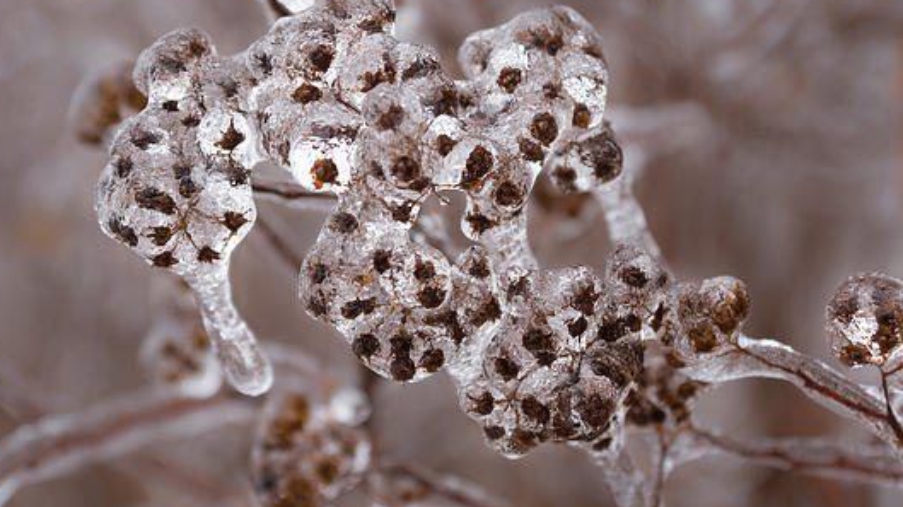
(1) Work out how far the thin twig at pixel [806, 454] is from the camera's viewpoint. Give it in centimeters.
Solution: It's roughly 17.5 cm from the lens.
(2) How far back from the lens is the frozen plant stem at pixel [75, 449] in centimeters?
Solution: Approximately 18.2 cm.
